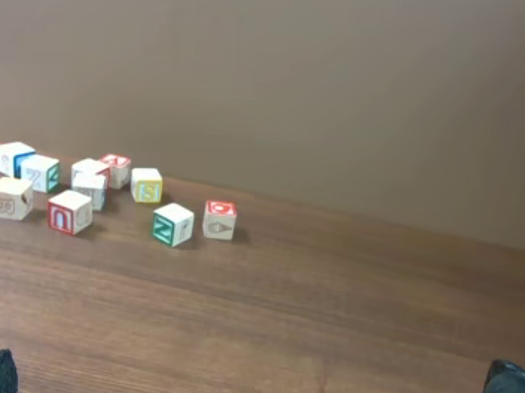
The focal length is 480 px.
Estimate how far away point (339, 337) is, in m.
0.399
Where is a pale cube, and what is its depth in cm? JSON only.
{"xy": [70, 206], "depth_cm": 45.2}
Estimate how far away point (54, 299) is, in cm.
37.5
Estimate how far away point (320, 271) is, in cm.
48.5
